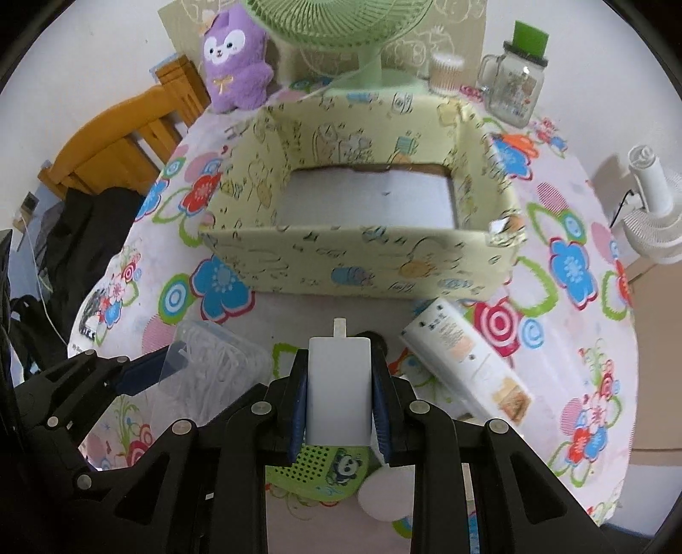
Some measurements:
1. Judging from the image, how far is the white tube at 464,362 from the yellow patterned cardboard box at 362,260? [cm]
10.3 cm.
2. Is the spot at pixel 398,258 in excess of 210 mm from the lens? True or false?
False.
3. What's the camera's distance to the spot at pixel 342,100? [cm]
18.4 cm.
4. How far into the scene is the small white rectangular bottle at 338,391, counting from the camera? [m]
0.095 m.
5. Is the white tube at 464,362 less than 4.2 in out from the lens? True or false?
False.
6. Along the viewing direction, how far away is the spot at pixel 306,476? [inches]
6.6 in.
